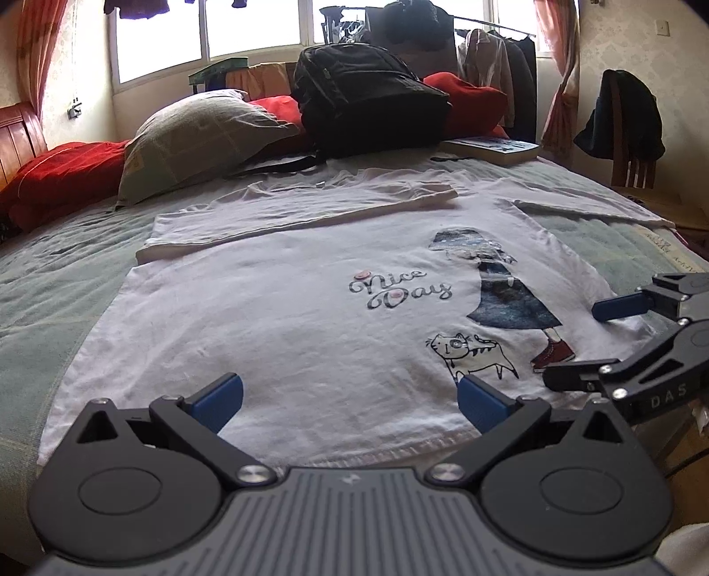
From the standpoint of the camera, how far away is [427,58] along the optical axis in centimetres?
156.5

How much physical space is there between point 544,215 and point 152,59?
9.349 feet

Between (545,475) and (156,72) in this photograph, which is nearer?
(545,475)

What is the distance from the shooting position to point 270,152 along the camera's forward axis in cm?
71.3

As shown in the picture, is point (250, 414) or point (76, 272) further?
point (76, 272)

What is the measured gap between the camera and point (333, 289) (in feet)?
0.846

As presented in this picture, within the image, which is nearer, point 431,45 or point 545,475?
point 545,475

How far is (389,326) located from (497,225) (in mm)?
207

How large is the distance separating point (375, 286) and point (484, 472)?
0.201 metres

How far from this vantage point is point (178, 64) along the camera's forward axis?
5.850 ft

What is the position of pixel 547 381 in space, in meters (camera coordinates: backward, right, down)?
(-0.166, 0.116, 0.049)

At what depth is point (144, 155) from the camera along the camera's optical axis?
2.002ft

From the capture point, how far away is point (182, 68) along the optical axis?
1.807 m

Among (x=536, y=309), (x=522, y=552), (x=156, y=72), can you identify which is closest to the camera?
(x=522, y=552)

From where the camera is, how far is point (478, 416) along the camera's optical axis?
0.117m

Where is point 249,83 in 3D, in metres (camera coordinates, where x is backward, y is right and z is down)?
(-1.517, -0.576, -1.223)

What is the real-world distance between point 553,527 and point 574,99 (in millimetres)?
2232

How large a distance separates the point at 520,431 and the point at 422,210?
0.337 m

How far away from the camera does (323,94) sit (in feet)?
2.015

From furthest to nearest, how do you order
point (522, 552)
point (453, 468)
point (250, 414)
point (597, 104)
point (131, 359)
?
point (597, 104), point (131, 359), point (250, 414), point (453, 468), point (522, 552)

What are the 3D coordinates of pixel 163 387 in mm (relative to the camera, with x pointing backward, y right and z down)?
(-176, -116, 55)

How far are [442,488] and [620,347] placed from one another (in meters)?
0.228

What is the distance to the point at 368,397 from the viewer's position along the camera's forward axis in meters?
0.175
